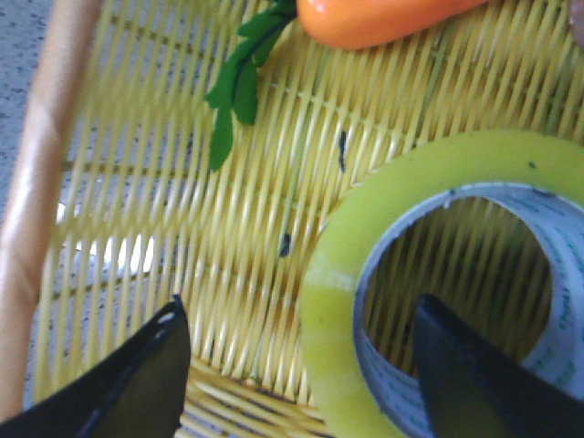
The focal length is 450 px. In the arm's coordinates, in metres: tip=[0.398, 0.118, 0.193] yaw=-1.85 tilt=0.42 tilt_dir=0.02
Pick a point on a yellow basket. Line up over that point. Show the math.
Yellow basket: at (119, 128)
Spot straight below the gripper: (303, 320)
Gap right in the picture ~ -0.059 m
Gap up in the picture ~ 0.060 m
Picture right, in the arm's axes = (cos(yaw), sin(yaw)) = (cos(-1.85), sin(-1.85)) = (-0.276, -0.961)
Picture up, in the arm's axes = (-sin(yaw), cos(yaw)) = (0.961, -0.276)
Move = gap right * picture right + gap up * picture up = -0.059 * (-0.276, -0.961) + 0.060 * (0.961, -0.276) = (0.074, 0.040) m
Goal = tip + move = (0.398, 0.118) + (0.074, 0.040) = (0.472, 0.158) m
Length of the move = sqrt(0.074**2 + 0.040**2) = 0.084 m
Lined up already (within 0.02 m)? 0.084 >= 0.02, so no
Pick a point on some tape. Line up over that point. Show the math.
Tape: at (527, 172)
Spot straight below the gripper: (303, 320)
Gap right in the picture ~ 0.063 m
Gap up in the picture ~ 0.040 m
Picture right, in the arm's axes = (cos(yaw), sin(yaw)) = (cos(-1.85), sin(-1.85)) = (-0.276, -0.961)
Picture up, in the arm's axes = (-sin(yaw), cos(yaw)) = (0.961, -0.276)
Move = gap right * picture right + gap up * picture up = 0.063 * (-0.276, -0.961) + 0.040 * (0.961, -0.276) = (0.021, -0.072) m
Goal = tip + move = (0.398, 0.118) + (0.021, -0.072) = (0.419, 0.046) m
Length of the move = sqrt(0.021**2 + (-0.072)**2) = 0.075 m
Lined up already (within 0.02 m)? 0.075 >= 0.02, so no
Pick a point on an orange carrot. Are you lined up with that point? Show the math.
Orange carrot: at (349, 25)
Spot straight below the gripper: (303, 320)
Gap right in the picture ~ 0.016 m
Gap up in the picture ~ 0.094 m
Picture right, in the arm's axes = (cos(yaw), sin(yaw)) = (cos(-1.85), sin(-1.85)) = (-0.276, -0.961)
Picture up, in the arm's axes = (-sin(yaw), cos(yaw)) = (0.961, -0.276)
Move = gap right * picture right + gap up * picture up = 0.016 * (-0.276, -0.961) + 0.094 * (0.961, -0.276) = (0.086, -0.041) m
Goal = tip + move = (0.398, 0.118) + (0.086, -0.041) = (0.484, 0.077) m
Length of the move = sqrt(0.086**2 + (-0.041)**2) = 0.095 m
Lined up (within 0.02 m)? 0.095 >= 0.02, so no
